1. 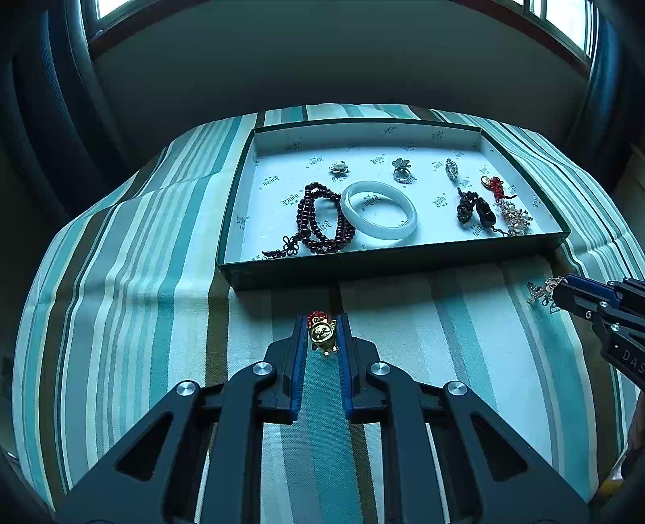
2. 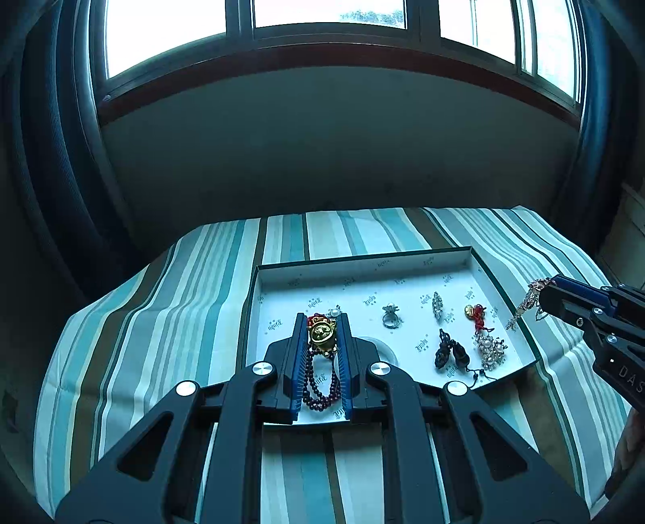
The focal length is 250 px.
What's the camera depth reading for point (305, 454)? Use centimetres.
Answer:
About 18.1 cm.
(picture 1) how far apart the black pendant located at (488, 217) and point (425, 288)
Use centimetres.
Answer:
About 10.4 cm.
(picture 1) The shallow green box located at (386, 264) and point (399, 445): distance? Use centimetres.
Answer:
About 13.2 cm.
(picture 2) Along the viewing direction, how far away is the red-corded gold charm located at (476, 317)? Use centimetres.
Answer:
About 27.7 cm.
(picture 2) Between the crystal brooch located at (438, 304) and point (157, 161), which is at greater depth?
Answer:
Point (157, 161).
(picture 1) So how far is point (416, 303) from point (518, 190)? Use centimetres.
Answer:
About 22.8 cm.
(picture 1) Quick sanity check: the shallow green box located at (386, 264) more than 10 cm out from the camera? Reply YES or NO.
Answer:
YES.
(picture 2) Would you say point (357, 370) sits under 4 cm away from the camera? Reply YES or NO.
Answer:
NO.
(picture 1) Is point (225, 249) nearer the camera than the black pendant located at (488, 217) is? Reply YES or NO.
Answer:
YES.
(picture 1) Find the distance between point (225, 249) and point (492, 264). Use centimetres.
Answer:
About 22.1 cm.
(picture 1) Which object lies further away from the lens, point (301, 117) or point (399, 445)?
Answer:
Point (301, 117).
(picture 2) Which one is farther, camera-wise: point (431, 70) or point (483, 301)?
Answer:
Point (431, 70).
